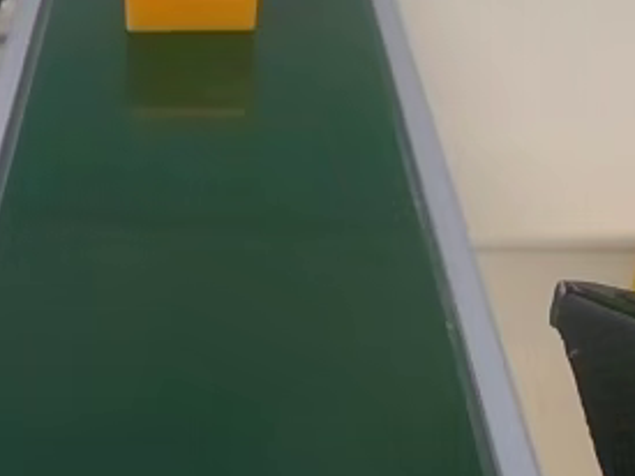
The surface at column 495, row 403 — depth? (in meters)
0.140m
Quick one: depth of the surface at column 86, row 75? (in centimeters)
19.1cm
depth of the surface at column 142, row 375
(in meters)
0.133m
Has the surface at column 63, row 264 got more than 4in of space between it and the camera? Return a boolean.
true
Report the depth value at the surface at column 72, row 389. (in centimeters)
12.9cm
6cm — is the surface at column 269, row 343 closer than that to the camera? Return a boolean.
false
